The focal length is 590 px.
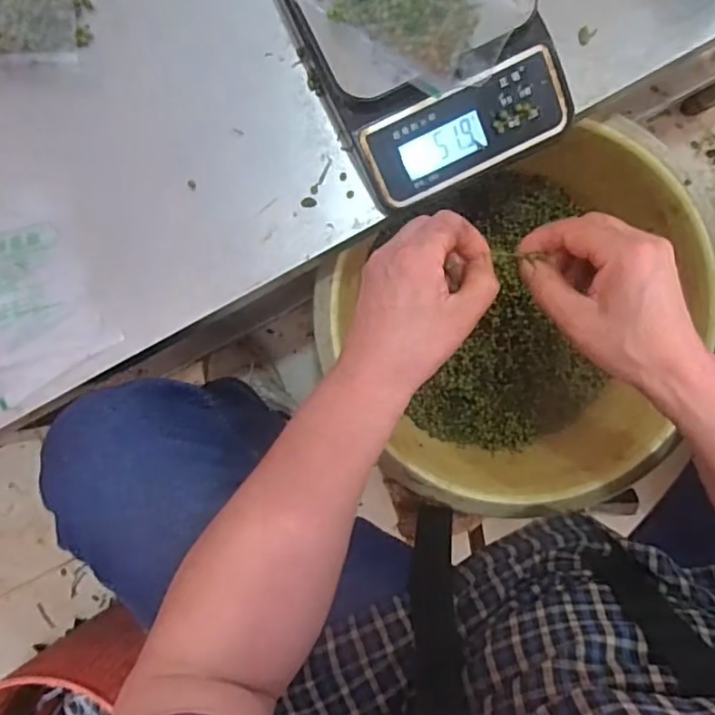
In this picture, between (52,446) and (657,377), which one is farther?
(52,446)

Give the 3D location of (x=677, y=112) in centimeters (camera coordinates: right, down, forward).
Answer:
(48.4, -36.9, 88.0)

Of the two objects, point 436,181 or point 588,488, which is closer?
point 436,181

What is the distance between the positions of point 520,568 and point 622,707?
18.3 cm

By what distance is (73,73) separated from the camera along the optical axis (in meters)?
0.459

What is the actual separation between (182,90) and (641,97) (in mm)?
515

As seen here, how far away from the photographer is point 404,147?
0.416 m

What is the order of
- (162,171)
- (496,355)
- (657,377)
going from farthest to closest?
(496,355) → (162,171) → (657,377)

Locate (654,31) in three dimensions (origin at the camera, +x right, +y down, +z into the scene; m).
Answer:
(0.218, -0.238, 0.426)

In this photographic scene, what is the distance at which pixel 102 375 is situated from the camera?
451 millimetres

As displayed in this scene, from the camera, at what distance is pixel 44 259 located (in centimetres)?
45.8

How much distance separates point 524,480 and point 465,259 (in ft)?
0.934

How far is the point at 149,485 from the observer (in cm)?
39.1

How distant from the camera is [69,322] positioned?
0.449 m

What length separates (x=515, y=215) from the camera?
618 mm

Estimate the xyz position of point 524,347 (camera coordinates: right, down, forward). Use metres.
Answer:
(0.183, -0.010, 0.639)

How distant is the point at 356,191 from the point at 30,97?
0.851ft

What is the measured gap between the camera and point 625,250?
1.107 feet

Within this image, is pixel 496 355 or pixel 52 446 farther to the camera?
pixel 496 355

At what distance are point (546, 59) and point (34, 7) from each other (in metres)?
0.381

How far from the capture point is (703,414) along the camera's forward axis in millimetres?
336

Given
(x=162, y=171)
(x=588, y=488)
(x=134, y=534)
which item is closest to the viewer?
(x=134, y=534)

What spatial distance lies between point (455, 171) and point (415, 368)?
16.5 centimetres
